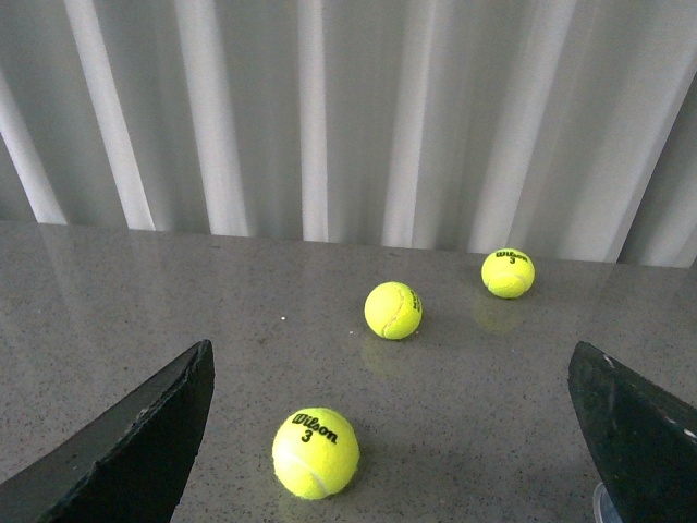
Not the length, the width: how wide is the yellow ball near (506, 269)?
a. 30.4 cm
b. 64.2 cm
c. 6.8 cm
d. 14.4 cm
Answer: c
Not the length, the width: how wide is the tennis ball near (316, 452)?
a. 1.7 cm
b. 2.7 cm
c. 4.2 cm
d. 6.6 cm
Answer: d
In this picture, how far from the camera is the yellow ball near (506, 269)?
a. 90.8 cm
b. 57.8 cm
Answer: b
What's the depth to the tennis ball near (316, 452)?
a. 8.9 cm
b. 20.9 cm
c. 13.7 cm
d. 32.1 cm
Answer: d
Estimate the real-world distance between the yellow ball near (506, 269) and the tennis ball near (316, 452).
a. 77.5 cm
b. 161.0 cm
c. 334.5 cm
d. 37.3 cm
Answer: d
